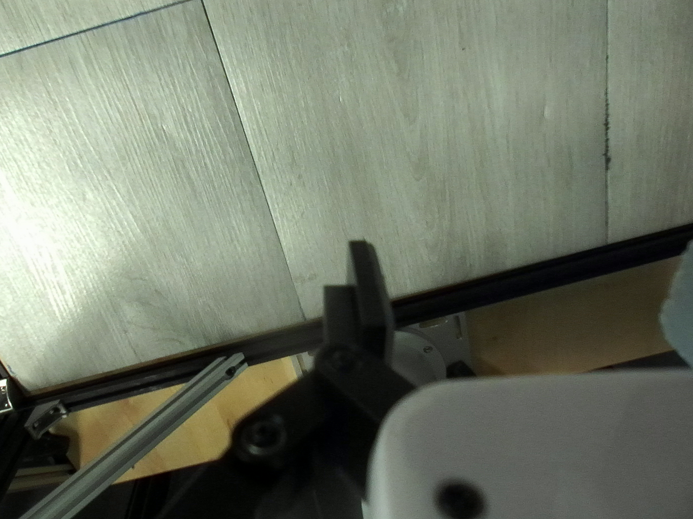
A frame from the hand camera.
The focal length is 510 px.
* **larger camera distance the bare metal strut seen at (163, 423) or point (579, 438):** bare metal strut seen at (163, 423)
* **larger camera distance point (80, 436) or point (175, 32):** point (80, 436)
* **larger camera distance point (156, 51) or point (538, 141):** point (538, 141)
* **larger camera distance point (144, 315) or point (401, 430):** point (144, 315)
